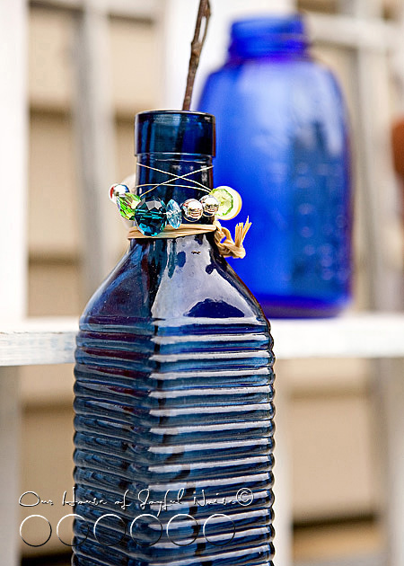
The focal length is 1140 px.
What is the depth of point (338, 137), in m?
0.650
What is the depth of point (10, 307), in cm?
61.4
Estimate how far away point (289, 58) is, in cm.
64.8
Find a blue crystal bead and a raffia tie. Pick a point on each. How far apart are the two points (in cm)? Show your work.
Blue crystal bead: pixel (151, 216), depth ≈ 46.5 cm
Raffia tie: pixel (204, 228), depth ≈ 47.4 cm
Difference across the image ≈ 2.2 cm
Depth difference = 47.4 − 46.5 = 0.9 cm
Distance = √(difference across the image² + depth difference²) = √(2.2² + 0.9²) = 2.4 cm
